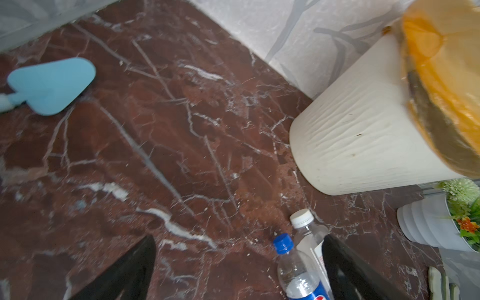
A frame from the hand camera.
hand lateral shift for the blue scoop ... Left by 25.7 centimeters.
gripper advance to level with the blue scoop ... 18.5 centimeters.
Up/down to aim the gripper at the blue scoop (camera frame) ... Up.
